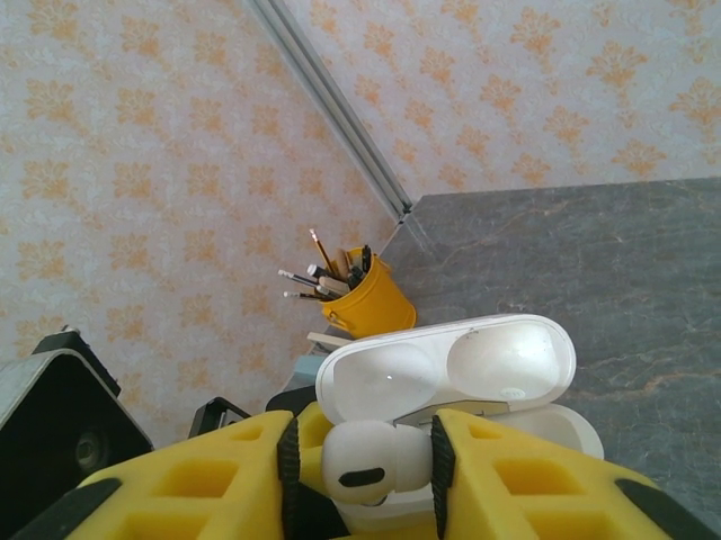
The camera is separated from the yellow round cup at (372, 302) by 54.8 cm.
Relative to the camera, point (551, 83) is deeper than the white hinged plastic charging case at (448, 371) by 42.6 cm.
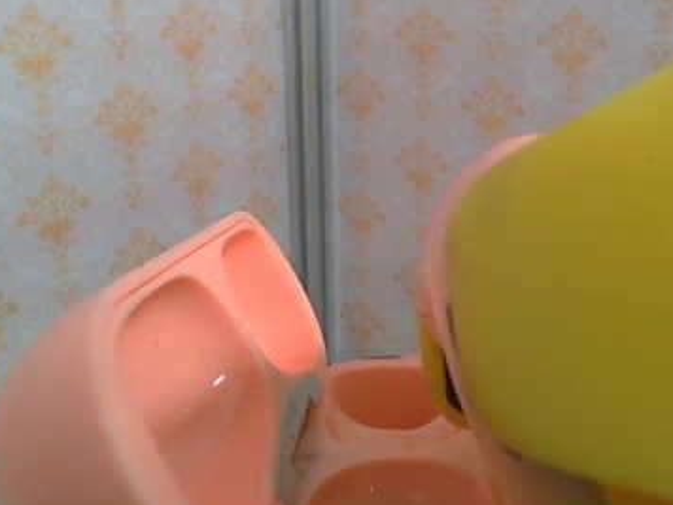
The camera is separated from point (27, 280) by 57.0 cm.
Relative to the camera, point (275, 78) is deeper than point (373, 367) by 63.8 cm.
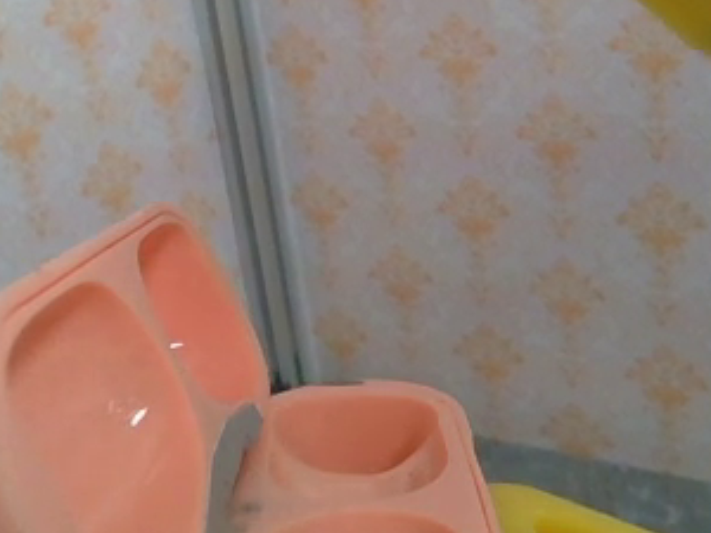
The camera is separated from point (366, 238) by 77.7 cm.
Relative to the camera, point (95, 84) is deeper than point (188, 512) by 59.1 cm.
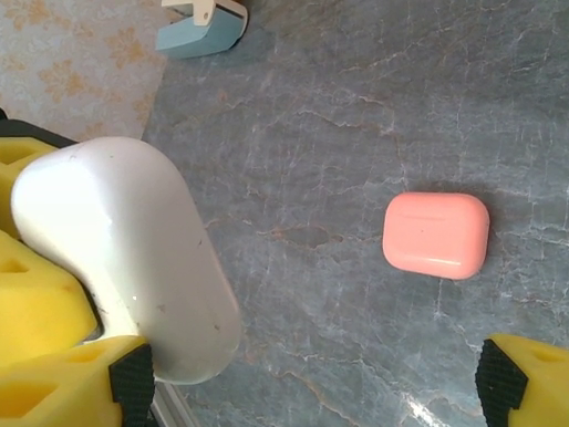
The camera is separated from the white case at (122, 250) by 8.5 cm.
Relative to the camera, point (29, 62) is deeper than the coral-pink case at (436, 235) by 33.7 cm.
